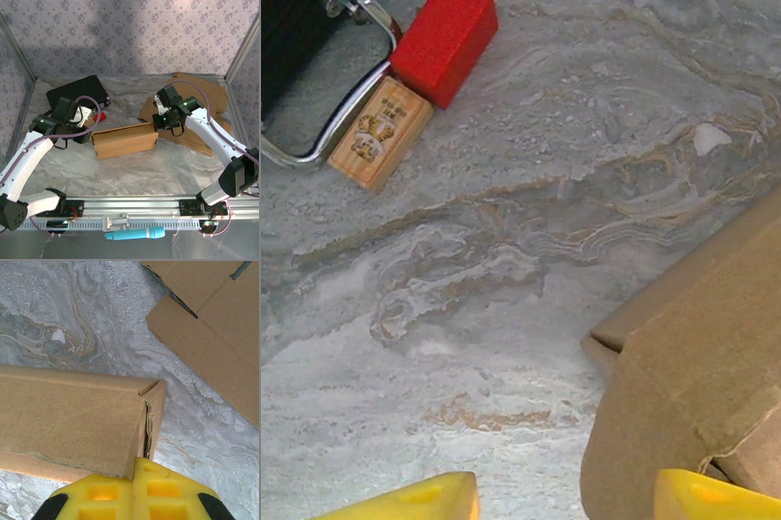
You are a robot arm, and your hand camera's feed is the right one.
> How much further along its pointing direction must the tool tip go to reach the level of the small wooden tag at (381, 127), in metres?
roughly 0.225 m
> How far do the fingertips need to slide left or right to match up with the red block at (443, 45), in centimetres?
left: 6.3 cm
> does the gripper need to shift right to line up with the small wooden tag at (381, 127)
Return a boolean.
false
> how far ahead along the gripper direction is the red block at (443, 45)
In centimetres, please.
roughly 22.9 cm
